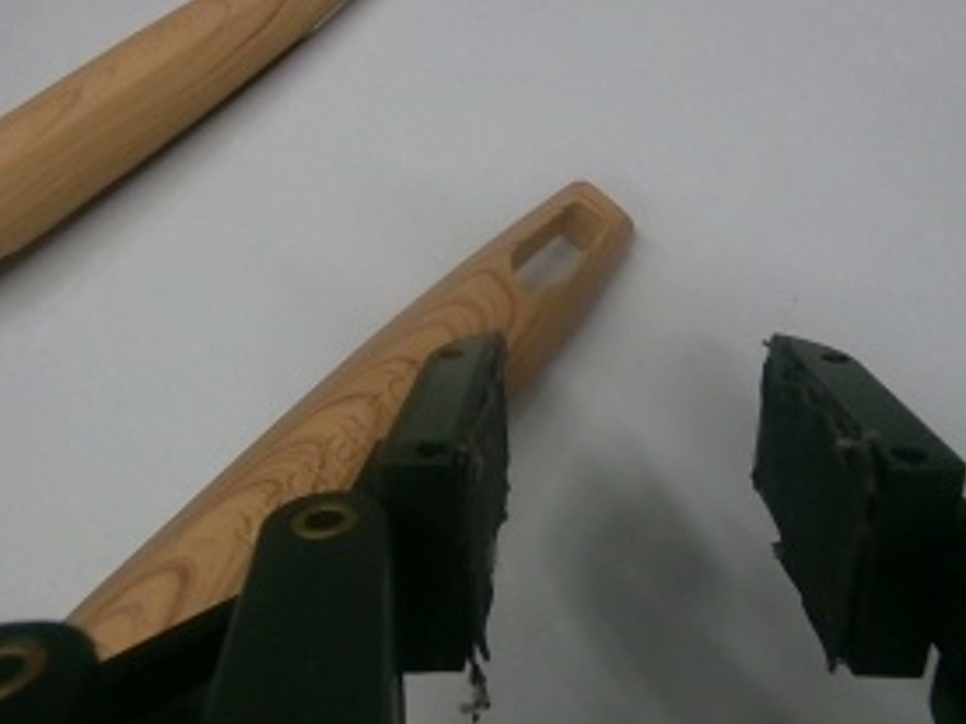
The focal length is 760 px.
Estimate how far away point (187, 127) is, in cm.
17.1
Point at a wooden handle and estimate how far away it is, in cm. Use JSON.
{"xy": [12, 180], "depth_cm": 14.2}
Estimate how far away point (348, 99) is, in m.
0.174
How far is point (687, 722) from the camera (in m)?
0.111
